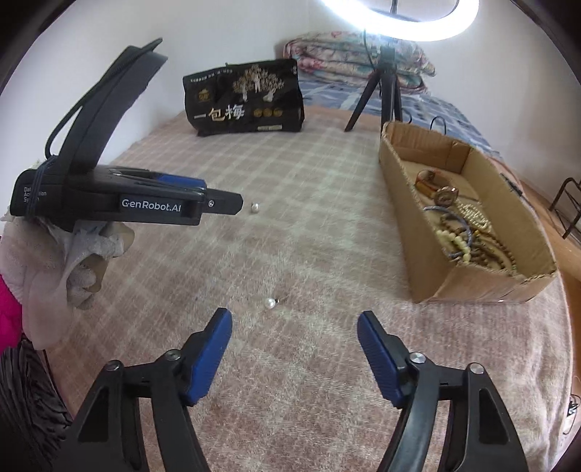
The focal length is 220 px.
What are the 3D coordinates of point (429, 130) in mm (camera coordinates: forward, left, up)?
(257, -209, 186)

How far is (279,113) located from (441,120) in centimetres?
66.3

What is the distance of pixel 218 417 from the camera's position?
0.12m

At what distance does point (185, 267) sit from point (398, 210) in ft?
0.72

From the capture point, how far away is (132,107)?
37.7 centimetres

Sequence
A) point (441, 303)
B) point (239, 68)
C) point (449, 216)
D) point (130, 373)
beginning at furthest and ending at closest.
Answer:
point (239, 68), point (449, 216), point (441, 303), point (130, 373)

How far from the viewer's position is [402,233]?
0.20m

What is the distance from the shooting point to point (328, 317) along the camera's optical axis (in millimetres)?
160

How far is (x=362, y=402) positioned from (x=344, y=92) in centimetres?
94.6

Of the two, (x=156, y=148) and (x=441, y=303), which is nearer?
(x=441, y=303)

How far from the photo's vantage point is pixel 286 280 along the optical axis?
7.12 inches

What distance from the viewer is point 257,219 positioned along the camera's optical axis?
226 mm

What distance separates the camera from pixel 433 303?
0.525 feet

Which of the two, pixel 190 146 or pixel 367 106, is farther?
pixel 367 106

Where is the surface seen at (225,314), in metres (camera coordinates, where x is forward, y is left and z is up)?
(0.103, 0.033, -0.030)

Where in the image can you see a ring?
(446, 195)

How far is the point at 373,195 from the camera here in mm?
248

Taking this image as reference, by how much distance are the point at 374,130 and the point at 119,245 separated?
47.0cm
